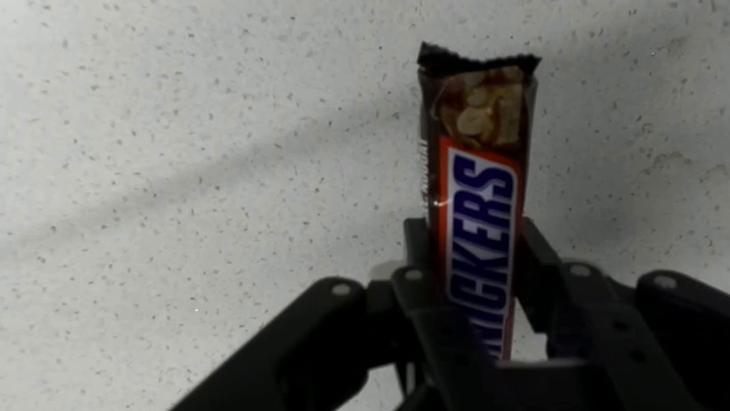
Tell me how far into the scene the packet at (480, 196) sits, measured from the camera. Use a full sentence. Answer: The packet at (480, 196) appears at a camera distance of 5 in.
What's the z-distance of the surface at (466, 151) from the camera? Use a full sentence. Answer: The depth of the surface at (466, 151) is 5 in.
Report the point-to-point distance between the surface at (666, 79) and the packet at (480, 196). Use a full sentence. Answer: The estimated distance from the packet at (480, 196) to the surface at (666, 79) is 7 in.
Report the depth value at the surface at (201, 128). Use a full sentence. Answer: Seen from the camera, the surface at (201, 128) lies at a depth of 10 in.
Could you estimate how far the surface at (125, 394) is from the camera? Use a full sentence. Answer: The distance between the lens and the surface at (125, 394) is 12 in.
